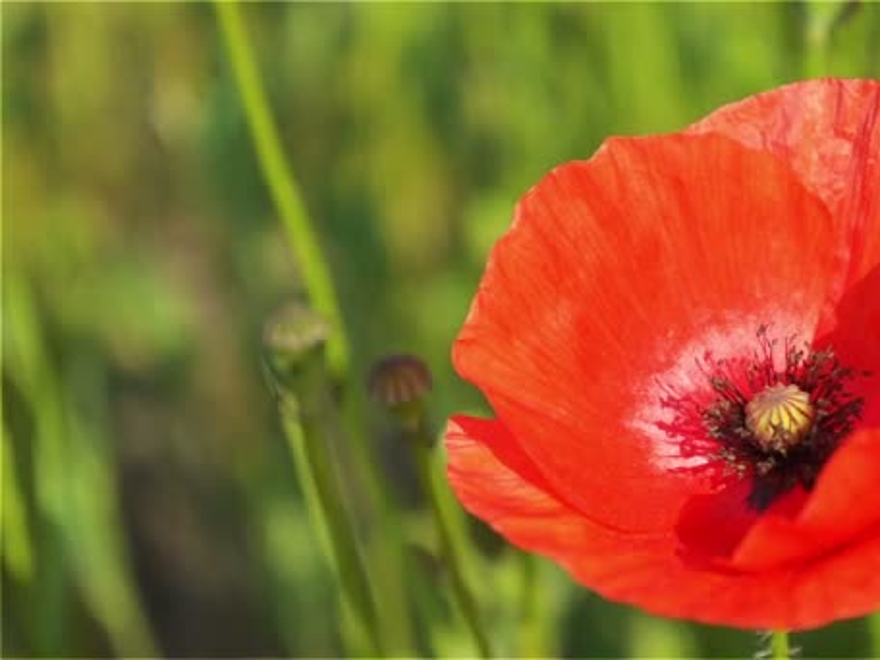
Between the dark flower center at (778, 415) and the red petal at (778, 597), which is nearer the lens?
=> It looks like the red petal is nearer.
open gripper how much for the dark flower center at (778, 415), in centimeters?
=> Close to 1.7 centimeters.
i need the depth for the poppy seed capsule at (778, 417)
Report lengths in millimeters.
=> About 282 millimeters.
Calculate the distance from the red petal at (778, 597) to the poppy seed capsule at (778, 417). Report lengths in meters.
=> approx 0.042 meters
